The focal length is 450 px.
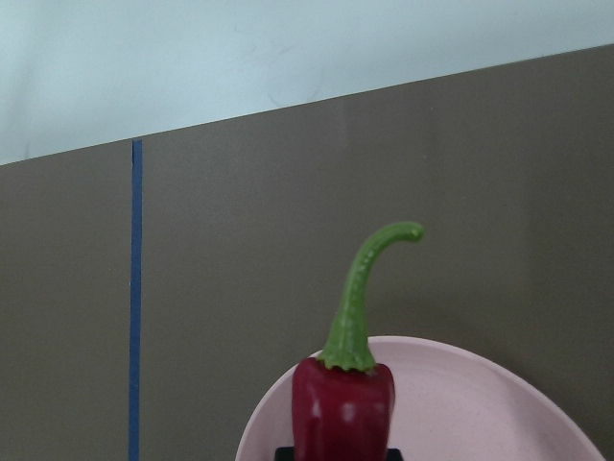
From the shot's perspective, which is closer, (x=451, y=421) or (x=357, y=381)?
(x=357, y=381)

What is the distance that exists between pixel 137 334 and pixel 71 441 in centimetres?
11.2

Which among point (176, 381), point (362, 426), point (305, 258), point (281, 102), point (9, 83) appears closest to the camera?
point (362, 426)

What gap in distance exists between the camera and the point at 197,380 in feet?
1.011

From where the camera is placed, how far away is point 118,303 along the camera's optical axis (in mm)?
344

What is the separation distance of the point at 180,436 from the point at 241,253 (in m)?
0.136

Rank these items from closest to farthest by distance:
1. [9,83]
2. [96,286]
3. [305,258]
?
[305,258] → [96,286] → [9,83]

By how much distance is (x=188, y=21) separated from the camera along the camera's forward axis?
1.527 feet

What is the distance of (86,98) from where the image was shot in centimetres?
51.9

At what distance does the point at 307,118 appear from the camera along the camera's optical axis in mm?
286

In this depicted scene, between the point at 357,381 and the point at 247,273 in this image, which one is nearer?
the point at 357,381

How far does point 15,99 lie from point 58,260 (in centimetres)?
33.1

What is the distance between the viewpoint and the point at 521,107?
0.767 ft

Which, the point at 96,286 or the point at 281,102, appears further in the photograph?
the point at 281,102

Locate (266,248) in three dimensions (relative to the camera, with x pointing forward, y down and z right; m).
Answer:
(0.293, 0.010, -0.027)

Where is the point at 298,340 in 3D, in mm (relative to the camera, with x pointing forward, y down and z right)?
(278, 67, -5)

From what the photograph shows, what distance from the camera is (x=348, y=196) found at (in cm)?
27.1

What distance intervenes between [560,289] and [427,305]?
2.59 inches

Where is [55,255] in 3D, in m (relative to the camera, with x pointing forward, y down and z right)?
(0.378, 0.020, -0.214)

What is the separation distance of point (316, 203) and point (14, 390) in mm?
324

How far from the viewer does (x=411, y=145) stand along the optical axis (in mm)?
257

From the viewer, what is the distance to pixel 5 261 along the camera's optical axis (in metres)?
0.406

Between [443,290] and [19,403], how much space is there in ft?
1.224
